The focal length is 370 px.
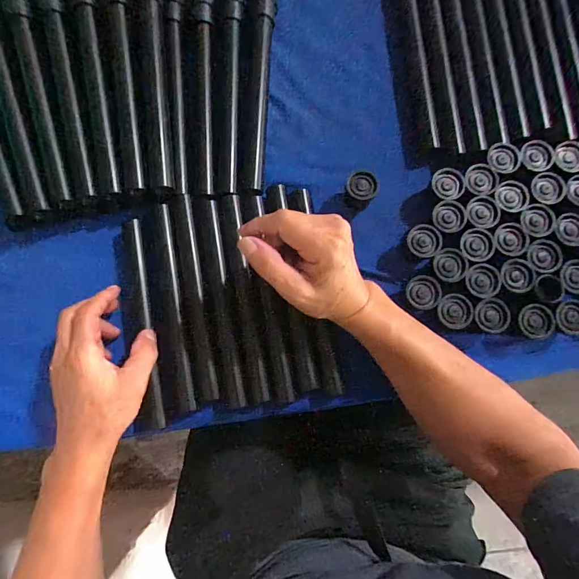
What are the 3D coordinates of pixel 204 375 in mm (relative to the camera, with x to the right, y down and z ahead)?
(-87, 88, 379)

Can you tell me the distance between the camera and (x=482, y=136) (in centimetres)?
40.2

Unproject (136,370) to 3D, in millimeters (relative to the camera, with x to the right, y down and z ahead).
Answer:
(-140, 74, 339)

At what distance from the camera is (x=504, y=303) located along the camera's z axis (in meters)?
0.364

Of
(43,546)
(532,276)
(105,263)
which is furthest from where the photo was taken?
(105,263)

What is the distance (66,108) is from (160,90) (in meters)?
0.099

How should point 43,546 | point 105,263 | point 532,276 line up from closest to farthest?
point 43,546 → point 532,276 → point 105,263

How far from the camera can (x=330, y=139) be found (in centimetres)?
43.2

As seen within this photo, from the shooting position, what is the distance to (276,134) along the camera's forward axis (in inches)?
16.78

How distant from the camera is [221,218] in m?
0.404

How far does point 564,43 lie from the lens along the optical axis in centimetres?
42.6

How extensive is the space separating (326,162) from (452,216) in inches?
5.90

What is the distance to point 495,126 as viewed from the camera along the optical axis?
1.328ft

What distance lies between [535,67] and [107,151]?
484 millimetres

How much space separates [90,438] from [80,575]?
0.105m

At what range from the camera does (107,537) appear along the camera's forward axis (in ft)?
3.102

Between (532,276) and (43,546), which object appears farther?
(532,276)

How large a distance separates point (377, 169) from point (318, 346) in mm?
211

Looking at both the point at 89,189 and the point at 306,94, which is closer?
the point at 89,189

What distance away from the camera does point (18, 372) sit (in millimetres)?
402

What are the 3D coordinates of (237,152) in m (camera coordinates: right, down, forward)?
(-0.058, -0.153, 0.412)

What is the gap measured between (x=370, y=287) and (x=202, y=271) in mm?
175
